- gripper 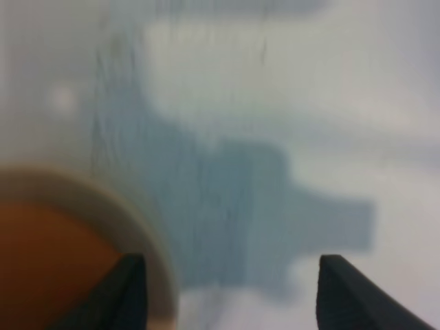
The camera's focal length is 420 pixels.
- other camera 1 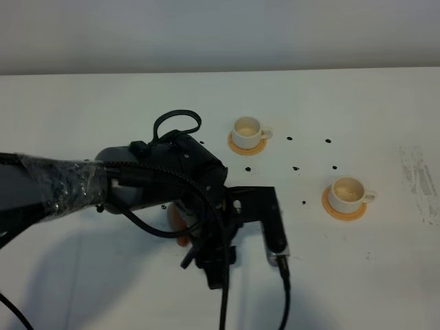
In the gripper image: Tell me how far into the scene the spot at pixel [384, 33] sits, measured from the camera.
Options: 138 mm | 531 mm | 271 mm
138 mm

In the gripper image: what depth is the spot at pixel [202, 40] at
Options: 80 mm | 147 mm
147 mm

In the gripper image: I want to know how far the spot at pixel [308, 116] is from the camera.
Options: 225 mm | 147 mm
147 mm

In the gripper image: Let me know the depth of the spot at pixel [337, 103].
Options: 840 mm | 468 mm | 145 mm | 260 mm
145 mm

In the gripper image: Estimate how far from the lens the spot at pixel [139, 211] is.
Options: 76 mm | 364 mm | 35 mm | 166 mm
166 mm

